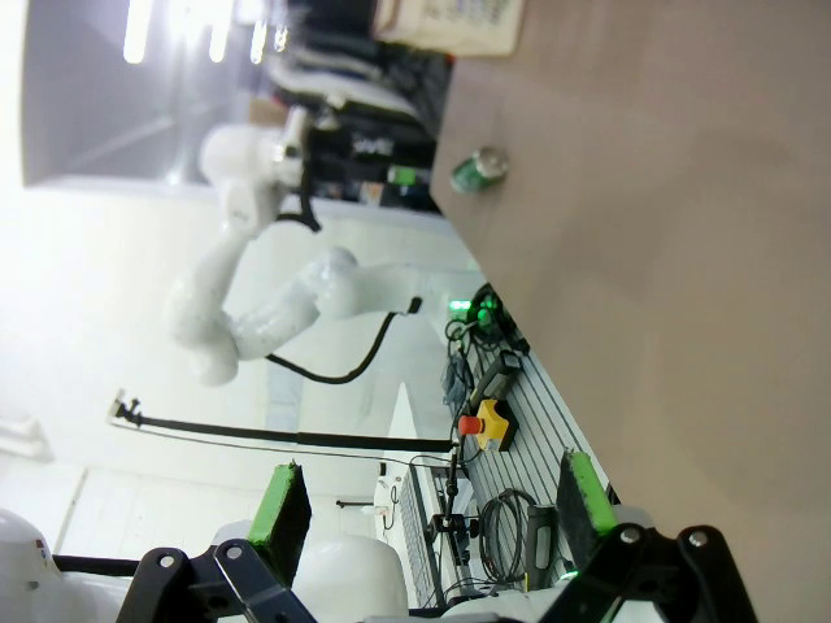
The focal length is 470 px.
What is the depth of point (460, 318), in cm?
106.3
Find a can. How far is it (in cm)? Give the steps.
Pixel: (483, 169)
Opposite edges: (470, 159), (491, 185)
Size in the image = sqrt((491 - 470)**2 + (185 - 159)**2) = 33 px
Actual size ~ 5.3 cm
Distance = focal length * actual size / size in the image = 470 * 5.3 / 33 = 75.5 cm
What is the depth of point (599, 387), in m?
0.412
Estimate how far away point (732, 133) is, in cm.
26.6
